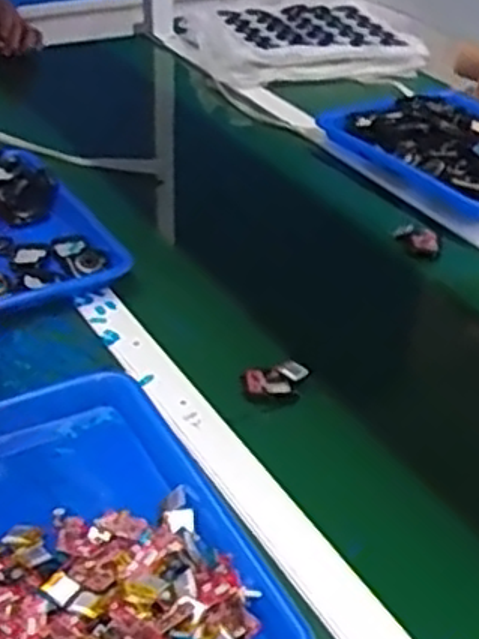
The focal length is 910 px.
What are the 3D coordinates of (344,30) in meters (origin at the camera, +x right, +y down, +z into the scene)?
(0.163, -0.445, 1.433)

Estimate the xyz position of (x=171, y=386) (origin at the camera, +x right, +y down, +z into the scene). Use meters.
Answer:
(-0.056, 0.056, 0.764)

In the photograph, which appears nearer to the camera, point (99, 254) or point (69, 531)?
point (69, 531)

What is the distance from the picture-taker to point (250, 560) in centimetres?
59.0

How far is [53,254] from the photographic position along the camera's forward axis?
917 mm

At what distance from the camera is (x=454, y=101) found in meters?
1.18

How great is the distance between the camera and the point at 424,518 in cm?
72.8

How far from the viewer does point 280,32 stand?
141.4 cm

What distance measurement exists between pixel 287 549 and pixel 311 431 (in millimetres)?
164

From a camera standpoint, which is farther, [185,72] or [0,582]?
[185,72]

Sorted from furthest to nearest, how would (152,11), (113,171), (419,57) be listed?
(152,11) > (419,57) > (113,171)

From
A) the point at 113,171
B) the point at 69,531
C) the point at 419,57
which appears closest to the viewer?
the point at 69,531

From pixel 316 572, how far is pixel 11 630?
204mm

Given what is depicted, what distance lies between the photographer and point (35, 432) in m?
0.72

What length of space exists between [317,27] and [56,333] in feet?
2.66

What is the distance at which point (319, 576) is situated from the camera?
60.9 cm

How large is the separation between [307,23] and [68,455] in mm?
948

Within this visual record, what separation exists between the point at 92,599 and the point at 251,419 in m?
0.23

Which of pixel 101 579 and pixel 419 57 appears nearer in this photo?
pixel 101 579

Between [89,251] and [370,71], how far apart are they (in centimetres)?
66.3

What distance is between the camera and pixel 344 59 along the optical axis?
4.491ft

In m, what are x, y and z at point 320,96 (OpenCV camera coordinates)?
(0.123, -0.334, 1.390)

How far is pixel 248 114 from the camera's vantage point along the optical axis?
1.38 metres
